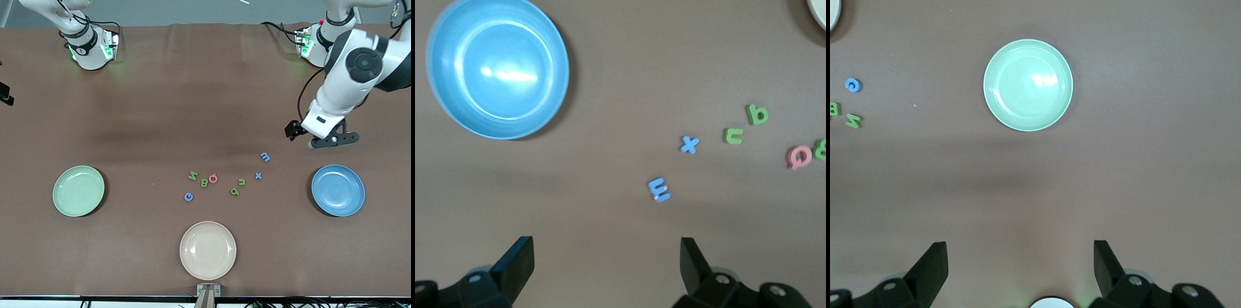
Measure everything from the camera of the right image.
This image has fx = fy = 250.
Q: Compared to 30 cm, is the green plate seen at column 1028, row 85 wider? (Y/N)
A: N
Q: What distance is the green plate seen at column 1028, row 85 from the camera at?
A: 56.9 cm
